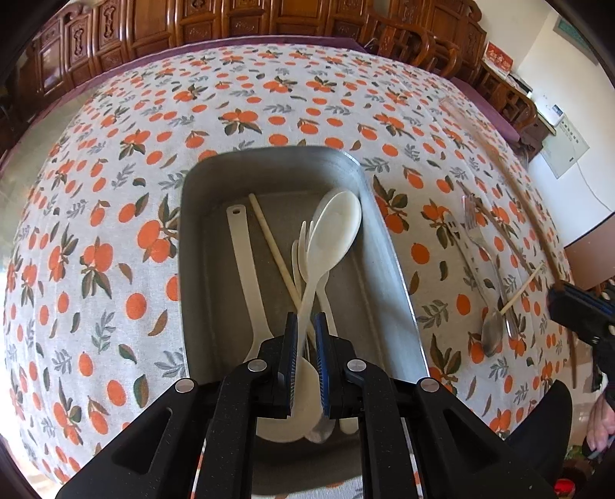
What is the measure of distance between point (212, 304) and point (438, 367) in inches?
7.34

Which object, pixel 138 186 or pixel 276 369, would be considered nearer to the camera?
pixel 276 369

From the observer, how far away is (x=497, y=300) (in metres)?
0.20

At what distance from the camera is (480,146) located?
322 millimetres

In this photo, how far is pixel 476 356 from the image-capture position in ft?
0.56

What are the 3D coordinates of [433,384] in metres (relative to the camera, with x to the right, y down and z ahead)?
(0.043, 0.042, 0.064)

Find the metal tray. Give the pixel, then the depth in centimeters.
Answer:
(388, 246), 13.5 centimeters

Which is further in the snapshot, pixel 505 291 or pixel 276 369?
pixel 505 291

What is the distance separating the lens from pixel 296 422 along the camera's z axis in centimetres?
11.1

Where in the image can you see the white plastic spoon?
[331, 238]

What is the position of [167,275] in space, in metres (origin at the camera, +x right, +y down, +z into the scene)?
(-0.107, 0.011, 0.159)

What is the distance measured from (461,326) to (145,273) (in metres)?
0.28

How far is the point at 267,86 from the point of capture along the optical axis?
0.906 feet

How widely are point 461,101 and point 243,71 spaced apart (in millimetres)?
534

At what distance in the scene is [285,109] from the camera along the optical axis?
10.01 inches

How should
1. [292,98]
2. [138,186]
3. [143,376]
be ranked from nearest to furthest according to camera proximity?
[143,376] < [138,186] < [292,98]

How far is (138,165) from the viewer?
0.639 feet

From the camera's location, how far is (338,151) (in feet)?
0.52

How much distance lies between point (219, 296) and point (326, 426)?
0.375 ft
